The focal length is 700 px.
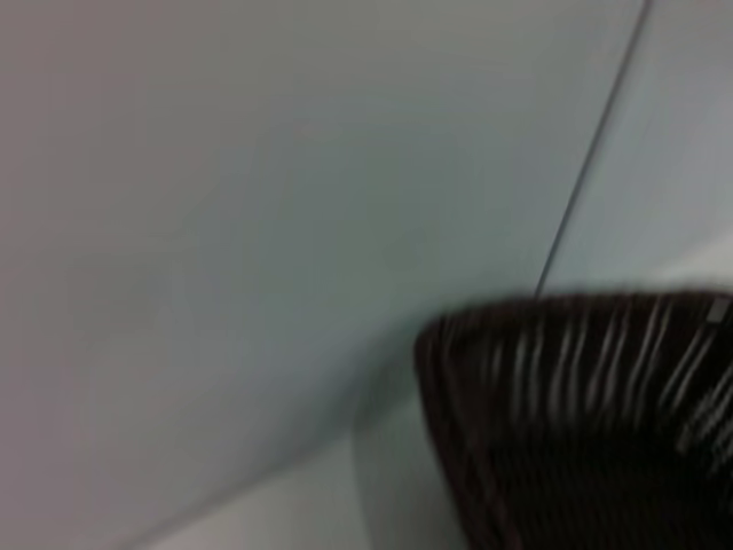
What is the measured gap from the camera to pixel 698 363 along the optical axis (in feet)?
1.516

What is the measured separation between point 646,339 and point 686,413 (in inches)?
2.46

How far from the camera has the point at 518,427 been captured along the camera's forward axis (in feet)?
1.524

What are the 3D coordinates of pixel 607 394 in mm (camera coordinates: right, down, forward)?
(167, 78, 471)

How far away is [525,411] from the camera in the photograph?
0.460 m

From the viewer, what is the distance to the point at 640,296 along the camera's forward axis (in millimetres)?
442

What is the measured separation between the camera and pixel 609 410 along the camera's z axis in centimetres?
47.7

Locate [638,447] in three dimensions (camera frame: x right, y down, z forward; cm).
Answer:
(18.9, 11.5, 47.6)

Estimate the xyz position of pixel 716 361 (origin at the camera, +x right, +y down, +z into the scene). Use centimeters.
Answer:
(23.1, 5.4, 45.6)

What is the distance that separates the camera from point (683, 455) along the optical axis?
47.0cm

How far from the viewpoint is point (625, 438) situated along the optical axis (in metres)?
0.481

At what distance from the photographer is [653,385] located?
47.4cm

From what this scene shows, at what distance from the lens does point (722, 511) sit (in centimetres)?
44.4
